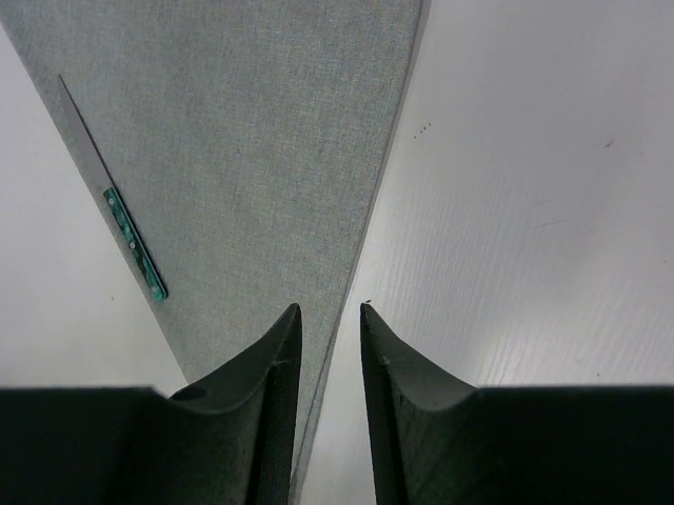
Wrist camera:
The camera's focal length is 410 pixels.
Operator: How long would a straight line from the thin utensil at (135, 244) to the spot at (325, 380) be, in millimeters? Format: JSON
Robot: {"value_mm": 212}
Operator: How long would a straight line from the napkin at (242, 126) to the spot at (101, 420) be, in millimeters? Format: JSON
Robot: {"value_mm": 302}
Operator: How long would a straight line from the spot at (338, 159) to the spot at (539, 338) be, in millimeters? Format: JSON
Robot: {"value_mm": 177}
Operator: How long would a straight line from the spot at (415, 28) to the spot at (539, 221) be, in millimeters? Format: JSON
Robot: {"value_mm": 140}
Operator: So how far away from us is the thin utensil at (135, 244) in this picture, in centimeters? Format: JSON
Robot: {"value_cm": 37.5}
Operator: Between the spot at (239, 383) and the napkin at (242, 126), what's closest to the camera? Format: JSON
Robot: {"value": "spot at (239, 383)"}
